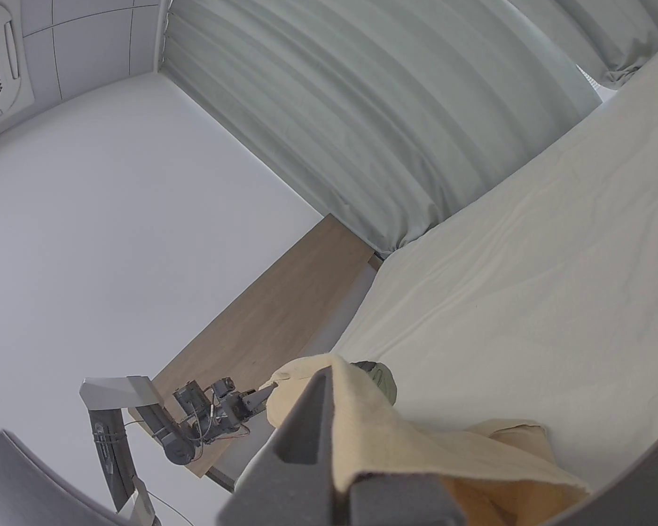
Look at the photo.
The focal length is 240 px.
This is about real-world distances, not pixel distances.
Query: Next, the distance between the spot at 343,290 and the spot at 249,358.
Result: 61.3 centimeters
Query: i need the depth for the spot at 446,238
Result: 100.3 centimeters
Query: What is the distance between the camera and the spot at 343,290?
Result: 136.5 centimeters
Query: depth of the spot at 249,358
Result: 101.0 centimeters
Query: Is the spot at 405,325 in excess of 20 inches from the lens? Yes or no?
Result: yes
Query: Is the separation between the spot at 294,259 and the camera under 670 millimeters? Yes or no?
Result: no
